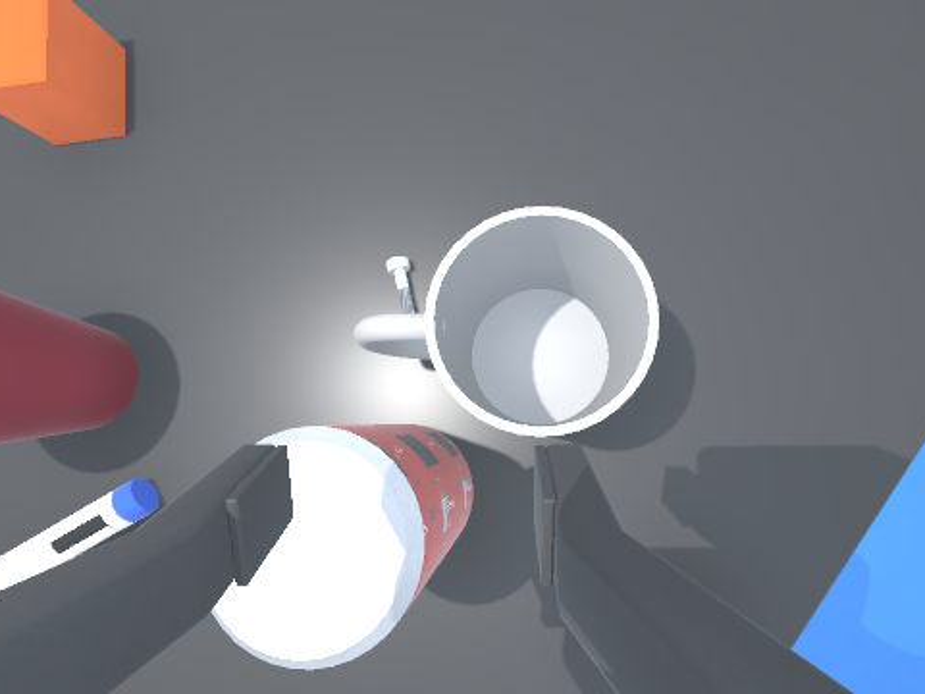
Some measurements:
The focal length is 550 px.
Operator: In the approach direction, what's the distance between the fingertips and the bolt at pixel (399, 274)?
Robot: About 18.1 centimetres
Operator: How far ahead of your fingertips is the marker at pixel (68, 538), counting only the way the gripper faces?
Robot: About 13.6 centimetres
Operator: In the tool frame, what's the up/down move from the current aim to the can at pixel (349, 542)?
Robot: 3.7 centimetres down
